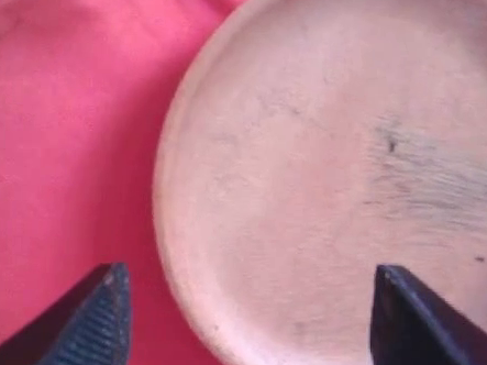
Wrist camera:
Which side would I find the round brown plate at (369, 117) on relative to my fingers, left or right? Use a full sentence.
Compared with the jaws, the round brown plate is off to the right.
Looking at the wrist feed, should the fingers be moved up or down to point at the round brown plate? Use a full sentence.
In the camera picture, the jaws need to travel toward the round brown plate by going up.
Let me know the depth of the round brown plate. Use a full sentence.
In this image, the depth of the round brown plate is roughly 184 mm.
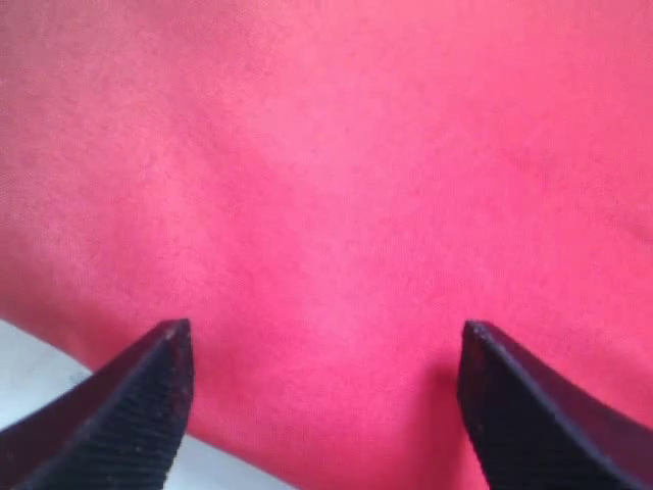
Looking at the wrist feed, should the fingers be moved up or down to point at the red cloth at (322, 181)? Use a full sentence.
In the camera picture, the jaws need to travel toward the red cloth by going up.
Let me know the depth of the red cloth. Use a full sentence.
In this image, the depth of the red cloth is roughly 132 mm.
